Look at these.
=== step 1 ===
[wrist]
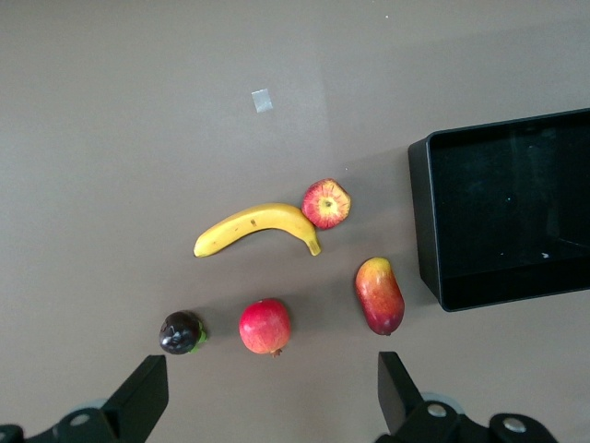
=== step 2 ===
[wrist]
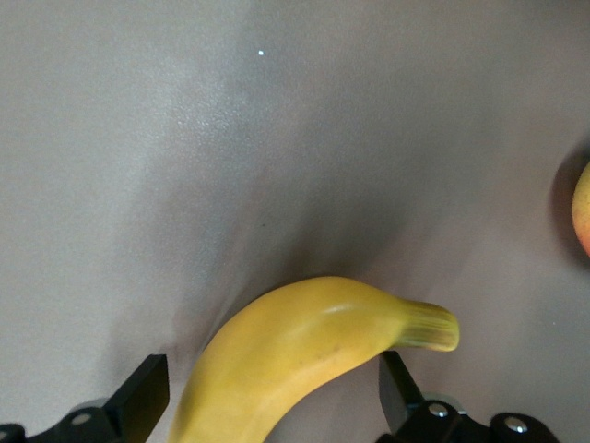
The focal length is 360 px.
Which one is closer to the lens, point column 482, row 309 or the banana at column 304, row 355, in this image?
the banana at column 304, row 355

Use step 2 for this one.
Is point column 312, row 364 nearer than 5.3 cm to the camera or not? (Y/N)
N

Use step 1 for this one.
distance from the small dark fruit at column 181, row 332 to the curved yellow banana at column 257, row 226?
19.4 cm

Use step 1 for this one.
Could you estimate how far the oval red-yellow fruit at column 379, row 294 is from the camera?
52.9 cm

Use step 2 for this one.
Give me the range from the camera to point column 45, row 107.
13.5 cm

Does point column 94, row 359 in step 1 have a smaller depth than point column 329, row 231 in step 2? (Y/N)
N

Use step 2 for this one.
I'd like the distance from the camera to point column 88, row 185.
14.1 cm

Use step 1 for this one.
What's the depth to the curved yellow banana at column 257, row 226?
51.9 cm

